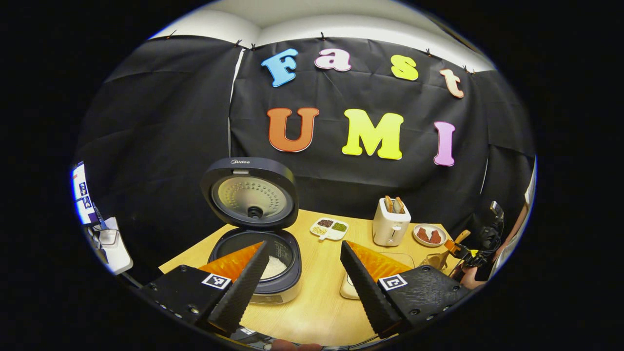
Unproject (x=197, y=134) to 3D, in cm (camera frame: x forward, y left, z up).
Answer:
(69.1, 66.1, 28.7)

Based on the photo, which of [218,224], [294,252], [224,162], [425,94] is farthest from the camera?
[218,224]

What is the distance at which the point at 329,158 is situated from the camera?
840mm

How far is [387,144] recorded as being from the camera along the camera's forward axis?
0.751 m

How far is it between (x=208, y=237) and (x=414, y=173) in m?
1.046

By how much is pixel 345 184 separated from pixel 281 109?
2.029 feet

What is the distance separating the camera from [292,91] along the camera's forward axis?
0.785 m

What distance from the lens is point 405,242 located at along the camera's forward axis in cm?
53.2

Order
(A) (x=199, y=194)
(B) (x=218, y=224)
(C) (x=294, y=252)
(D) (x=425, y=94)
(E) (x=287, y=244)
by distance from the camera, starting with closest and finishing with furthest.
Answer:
(C) (x=294, y=252), (E) (x=287, y=244), (D) (x=425, y=94), (A) (x=199, y=194), (B) (x=218, y=224)

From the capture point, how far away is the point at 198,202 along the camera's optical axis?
0.764 m

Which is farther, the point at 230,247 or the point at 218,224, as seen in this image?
the point at 218,224

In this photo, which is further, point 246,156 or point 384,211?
point 246,156

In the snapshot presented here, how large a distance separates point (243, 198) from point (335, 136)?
0.636 metres

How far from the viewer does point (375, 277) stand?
75mm

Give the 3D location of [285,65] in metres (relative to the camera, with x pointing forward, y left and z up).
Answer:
(0.732, 0.167, 0.810)

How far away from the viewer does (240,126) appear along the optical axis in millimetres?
883

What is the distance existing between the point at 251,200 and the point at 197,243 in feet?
1.276

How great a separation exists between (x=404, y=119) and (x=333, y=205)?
2.275 ft

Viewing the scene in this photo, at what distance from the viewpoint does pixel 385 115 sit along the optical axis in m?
0.709

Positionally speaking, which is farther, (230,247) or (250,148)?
(250,148)

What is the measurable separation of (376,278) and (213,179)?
0.292 meters

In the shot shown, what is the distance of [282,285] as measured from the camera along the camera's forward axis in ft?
0.738

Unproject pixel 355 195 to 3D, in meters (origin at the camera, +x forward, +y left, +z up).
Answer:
(0.845, -0.244, -0.114)
